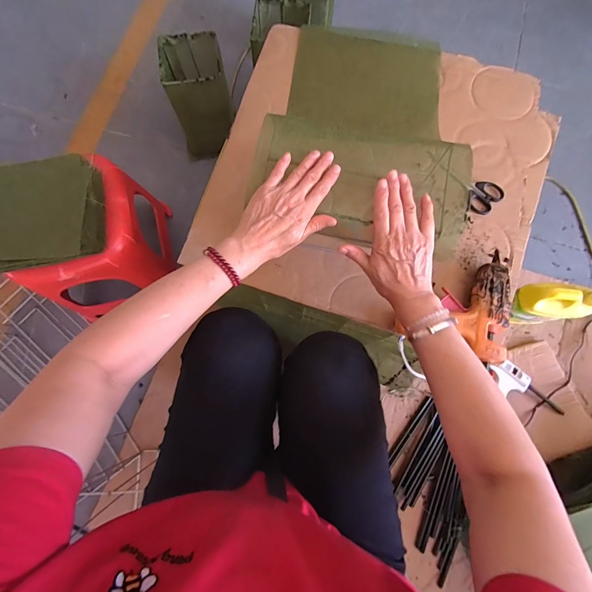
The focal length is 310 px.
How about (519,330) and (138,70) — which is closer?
(519,330)

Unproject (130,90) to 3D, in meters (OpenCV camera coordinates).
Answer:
(-0.559, -0.694, 1.037)

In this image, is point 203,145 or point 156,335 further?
point 203,145

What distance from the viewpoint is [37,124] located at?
100.0 cm

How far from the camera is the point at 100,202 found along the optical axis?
59.5cm

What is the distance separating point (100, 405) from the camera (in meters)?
0.270

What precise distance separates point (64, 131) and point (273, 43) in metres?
0.837

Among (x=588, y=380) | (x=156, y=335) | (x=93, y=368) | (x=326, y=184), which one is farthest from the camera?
(x=588, y=380)

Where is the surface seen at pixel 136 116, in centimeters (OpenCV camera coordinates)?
(-52.0, -58.4, 100.3)

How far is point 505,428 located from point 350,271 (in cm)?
30.7

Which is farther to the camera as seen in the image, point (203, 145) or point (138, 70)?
point (138, 70)

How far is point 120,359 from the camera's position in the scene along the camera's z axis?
312 mm

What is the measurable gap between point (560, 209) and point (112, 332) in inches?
46.82

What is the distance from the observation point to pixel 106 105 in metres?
1.010

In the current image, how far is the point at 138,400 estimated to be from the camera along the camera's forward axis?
2.613ft

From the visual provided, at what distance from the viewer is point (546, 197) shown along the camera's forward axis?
36.38 inches

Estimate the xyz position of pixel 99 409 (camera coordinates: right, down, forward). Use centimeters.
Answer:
(-17.2, 9.9, 26.8)

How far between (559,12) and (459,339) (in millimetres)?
1485

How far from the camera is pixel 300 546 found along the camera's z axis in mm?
258

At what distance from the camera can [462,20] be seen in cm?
108.4

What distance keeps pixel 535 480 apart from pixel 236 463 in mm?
327

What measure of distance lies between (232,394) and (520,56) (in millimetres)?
1412

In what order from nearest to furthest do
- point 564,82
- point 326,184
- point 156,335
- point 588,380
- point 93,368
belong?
point 93,368, point 156,335, point 326,184, point 588,380, point 564,82
